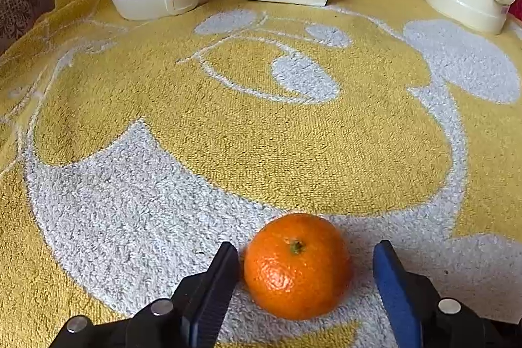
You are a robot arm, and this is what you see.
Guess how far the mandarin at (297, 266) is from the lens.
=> 3.7 inches
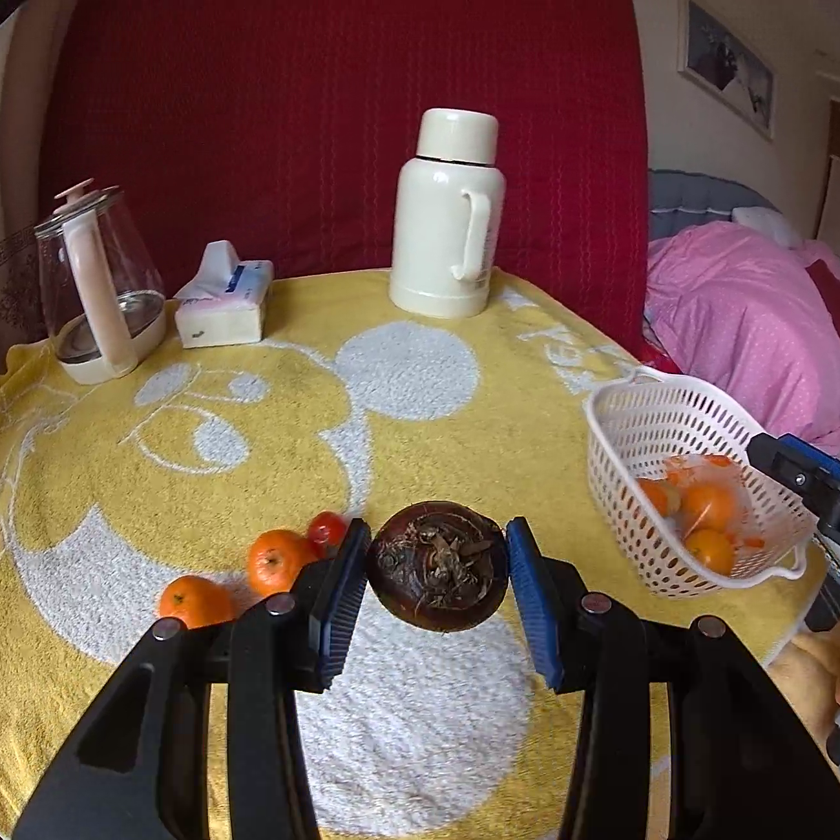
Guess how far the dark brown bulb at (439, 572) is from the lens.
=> 4.0 inches
